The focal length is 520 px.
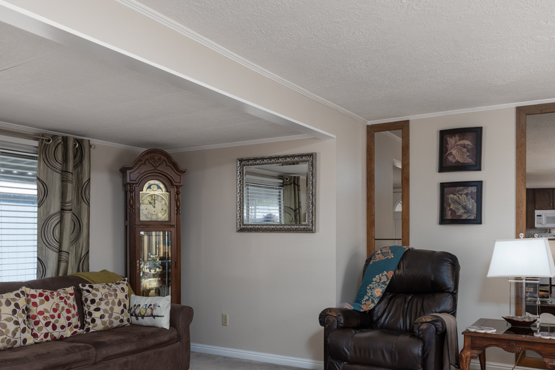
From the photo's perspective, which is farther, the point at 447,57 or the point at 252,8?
the point at 447,57

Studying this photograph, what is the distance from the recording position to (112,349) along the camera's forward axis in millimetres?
3781

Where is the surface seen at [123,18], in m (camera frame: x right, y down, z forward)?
(-0.73, -0.79, 2.66)

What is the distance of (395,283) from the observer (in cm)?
422

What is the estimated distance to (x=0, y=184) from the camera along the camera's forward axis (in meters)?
4.59

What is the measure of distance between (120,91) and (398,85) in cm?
201

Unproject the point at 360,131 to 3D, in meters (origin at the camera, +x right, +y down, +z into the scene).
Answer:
(0.84, -0.52, 5.16)

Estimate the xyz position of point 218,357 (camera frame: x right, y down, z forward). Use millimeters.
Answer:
(-600, 1772, 5204)

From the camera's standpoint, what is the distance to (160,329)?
4.28 m

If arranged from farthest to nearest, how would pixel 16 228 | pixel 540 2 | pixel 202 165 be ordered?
pixel 202 165
pixel 16 228
pixel 540 2

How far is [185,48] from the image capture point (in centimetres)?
303

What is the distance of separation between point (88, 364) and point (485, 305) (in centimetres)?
328

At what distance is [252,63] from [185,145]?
89.2 inches

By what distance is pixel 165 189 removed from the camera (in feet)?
17.5

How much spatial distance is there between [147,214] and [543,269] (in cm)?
361

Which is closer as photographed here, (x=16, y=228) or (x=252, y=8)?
(x=252, y=8)

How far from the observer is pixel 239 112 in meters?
4.08

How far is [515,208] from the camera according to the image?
4342mm

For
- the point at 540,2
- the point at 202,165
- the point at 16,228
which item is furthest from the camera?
the point at 202,165

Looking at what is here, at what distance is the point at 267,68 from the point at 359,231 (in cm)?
209

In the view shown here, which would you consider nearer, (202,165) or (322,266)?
(322,266)

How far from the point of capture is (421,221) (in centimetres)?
479

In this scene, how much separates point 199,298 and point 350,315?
2.13m
